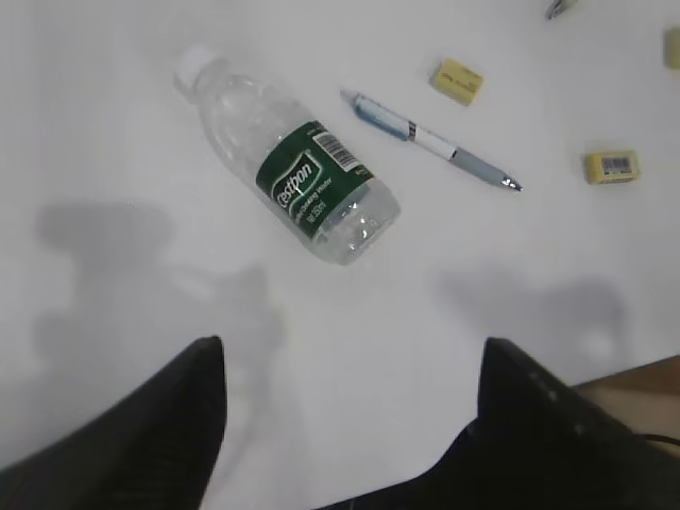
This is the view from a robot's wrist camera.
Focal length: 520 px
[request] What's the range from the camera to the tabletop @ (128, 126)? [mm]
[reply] I'd say 373 mm.
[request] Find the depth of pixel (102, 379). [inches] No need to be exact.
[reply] It's roughly 13 in from the lens.
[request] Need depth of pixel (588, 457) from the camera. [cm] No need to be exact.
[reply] The depth is 7 cm.
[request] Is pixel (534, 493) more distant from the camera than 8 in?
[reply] No.
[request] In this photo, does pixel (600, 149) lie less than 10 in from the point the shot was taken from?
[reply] No.
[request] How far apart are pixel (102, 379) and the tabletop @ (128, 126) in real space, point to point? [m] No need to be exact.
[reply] Somewhere around 0.17 m.
